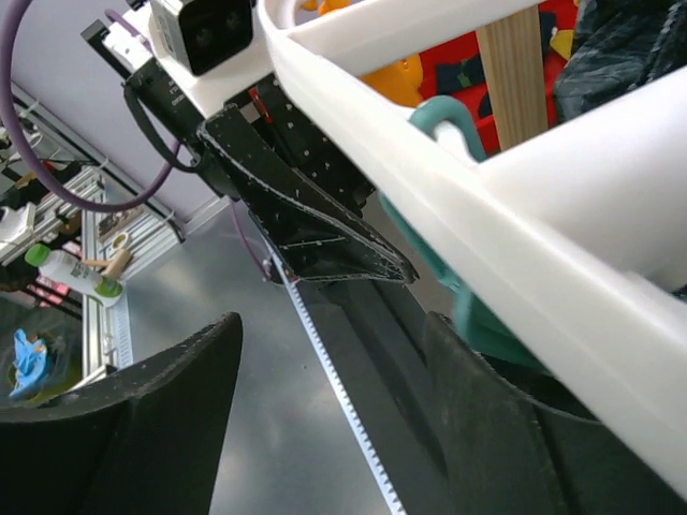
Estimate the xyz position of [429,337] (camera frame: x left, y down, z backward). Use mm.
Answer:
(-28, 25, -138)

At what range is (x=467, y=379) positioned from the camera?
98 millimetres

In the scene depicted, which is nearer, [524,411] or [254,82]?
[524,411]

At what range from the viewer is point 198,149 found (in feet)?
0.929

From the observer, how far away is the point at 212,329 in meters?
0.120

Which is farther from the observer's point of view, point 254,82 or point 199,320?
point 199,320

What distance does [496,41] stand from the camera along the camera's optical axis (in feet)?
1.098

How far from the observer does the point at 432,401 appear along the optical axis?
527 millimetres

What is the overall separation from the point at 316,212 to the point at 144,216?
38.33 inches

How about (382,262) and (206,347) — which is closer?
(206,347)

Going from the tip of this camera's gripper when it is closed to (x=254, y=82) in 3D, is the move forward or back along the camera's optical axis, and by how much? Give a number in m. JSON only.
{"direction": "forward", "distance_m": 0.073}

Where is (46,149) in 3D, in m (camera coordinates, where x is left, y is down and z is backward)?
(0.523, -0.196, -0.732)

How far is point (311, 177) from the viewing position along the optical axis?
0.789ft

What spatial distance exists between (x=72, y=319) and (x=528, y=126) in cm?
229.8

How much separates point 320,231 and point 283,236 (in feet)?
0.080

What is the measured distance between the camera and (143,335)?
0.826 meters

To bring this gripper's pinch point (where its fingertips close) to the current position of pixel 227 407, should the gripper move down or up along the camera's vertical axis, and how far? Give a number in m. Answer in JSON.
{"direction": "down", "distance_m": 0.023}

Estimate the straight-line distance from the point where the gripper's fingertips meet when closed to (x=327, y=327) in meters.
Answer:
0.508

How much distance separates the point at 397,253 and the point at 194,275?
74.0cm

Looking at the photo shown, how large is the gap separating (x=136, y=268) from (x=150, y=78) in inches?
31.05

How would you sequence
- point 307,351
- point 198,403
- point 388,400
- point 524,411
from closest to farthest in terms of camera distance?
point 524,411 < point 198,403 < point 388,400 < point 307,351

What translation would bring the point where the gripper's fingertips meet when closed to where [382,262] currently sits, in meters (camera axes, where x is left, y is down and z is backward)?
(-0.022, -0.020, -0.045)

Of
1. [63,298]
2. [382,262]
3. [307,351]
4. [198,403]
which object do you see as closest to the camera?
[198,403]

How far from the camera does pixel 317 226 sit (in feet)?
0.710

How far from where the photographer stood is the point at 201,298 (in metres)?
0.808

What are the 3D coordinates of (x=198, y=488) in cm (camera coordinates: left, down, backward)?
(3.5, 5.5, -10.0)

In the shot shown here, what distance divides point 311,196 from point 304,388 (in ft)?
1.536
